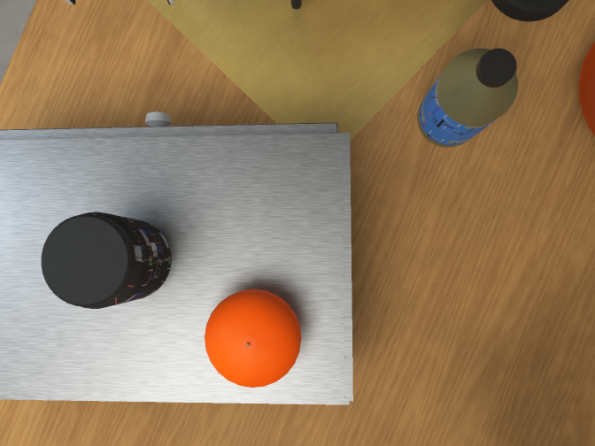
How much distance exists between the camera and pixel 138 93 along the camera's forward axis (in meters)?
0.736

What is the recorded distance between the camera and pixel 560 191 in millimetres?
718

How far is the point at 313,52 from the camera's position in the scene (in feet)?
2.403

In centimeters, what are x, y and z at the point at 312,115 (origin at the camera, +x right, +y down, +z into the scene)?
(1.8, -12.5, 72.9)

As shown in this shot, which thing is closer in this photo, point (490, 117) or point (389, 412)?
point (490, 117)

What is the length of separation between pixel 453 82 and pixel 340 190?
0.145 m

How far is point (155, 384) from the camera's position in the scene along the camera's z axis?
55.1 cm

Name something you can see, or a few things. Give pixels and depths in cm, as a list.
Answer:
- jar [104, 260]: 43.5 cm
- bottle [468, 96]: 56.8 cm

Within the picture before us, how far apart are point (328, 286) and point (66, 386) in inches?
9.94

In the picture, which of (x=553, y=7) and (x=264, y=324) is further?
(x=553, y=7)

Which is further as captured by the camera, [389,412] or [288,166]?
[389,412]

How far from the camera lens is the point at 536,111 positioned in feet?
2.375

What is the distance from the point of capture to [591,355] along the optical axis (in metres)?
0.708

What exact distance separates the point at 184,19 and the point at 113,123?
0.150 m

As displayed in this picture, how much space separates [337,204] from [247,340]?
0.151m

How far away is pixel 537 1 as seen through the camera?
69.4 cm

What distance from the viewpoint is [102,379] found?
21.77 inches

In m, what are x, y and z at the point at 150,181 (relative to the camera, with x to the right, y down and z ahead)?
(-0.133, -0.037, 0.561)
